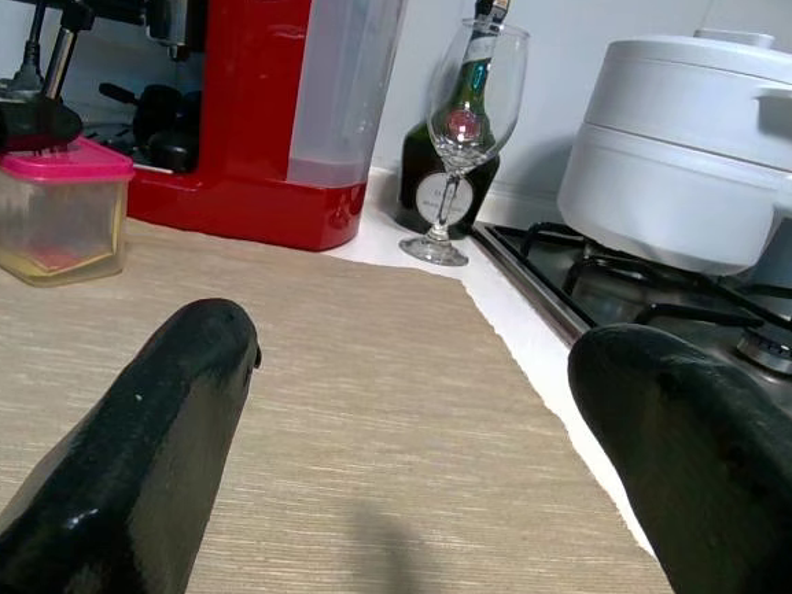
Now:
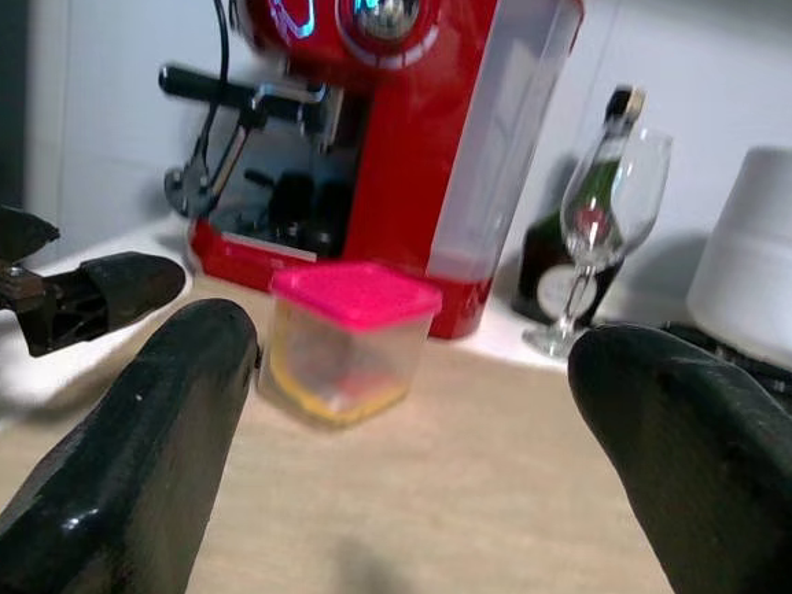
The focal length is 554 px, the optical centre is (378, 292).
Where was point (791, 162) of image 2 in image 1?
[642, 55]
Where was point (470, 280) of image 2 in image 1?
[334, 187]
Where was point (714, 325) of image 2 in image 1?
[579, 222]
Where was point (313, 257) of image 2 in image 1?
[169, 173]
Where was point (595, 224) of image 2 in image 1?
[464, 127]
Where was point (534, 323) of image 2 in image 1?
[413, 233]
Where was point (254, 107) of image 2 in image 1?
[77, 4]
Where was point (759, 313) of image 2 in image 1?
[616, 207]
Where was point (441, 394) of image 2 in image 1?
[294, 300]
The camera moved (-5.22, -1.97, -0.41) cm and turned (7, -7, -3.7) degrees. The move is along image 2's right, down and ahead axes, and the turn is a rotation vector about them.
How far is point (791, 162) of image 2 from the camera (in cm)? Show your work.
Same point in image 1: (642, 55)
Lens distortion: small
With the camera's turn undone = (642, 55) rotated by (-7, 7, 3.7) degrees = (730, 138)
Shift in x = 730 - 791 = -61 px
Pixels from centre = 730 - 378 = 352 px
Depth = (focal length * move right - pixels from centre * move ahead) / shift = (554 * (-5.22) - 352 * (-0.41)) / (-61) = (-2891.88 - (-144.32)) / (-61) = -2747.56 / (-61) = 45.0 cm
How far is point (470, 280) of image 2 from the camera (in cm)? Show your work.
Same point in image 1: (334, 187)
Lens distortion: small
With the camera's turn undone = (334, 187) rotated by (-7, 7, 3.7) degrees = (407, 256)
Shift in x = 407 - 470 = -63 px
Pixels from centre = 407 - 378 = 29 px
Depth = (focal length * move right - pixels from centre * move ahead) / shift = (554 * (-5.22) - 29 * (-0.41)) / (-63) = (-2891.88 - (-11.89)) / (-63) = -2879.99 / (-63) = 45.7 cm
